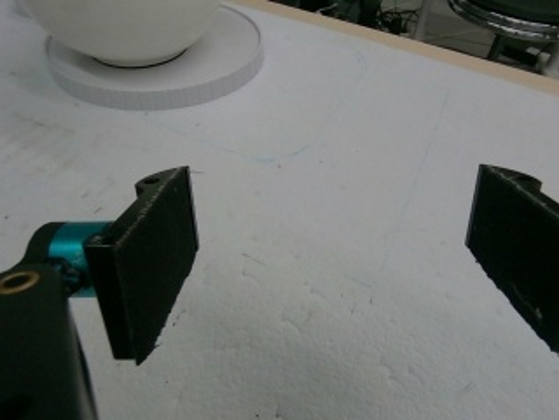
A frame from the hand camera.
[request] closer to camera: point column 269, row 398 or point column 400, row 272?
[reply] point column 269, row 398
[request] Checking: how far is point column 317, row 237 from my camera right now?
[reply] 20 centimeters
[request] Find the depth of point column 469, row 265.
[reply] 19 centimeters
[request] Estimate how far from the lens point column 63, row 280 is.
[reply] 7 centimeters
